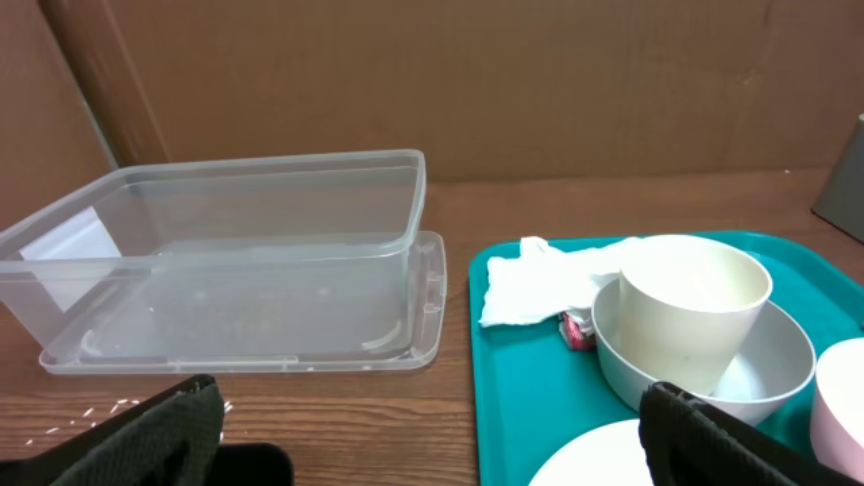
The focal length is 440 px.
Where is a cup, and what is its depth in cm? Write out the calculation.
Location: (697, 285)
Edge pixels: (648, 372), (714, 241)
Size in the image = sqrt((714 - 648)^2 + (372 - 241)^2) = 147 px
True size: about 8.9 cm
Depth = focal length * true size / size in the image = 440 * 8.9 / 147 = 26.6 cm
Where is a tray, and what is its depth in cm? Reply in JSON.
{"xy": [544, 396], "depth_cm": 29.0}
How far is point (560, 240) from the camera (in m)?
0.430
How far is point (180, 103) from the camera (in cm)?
61.0
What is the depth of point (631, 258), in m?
0.264
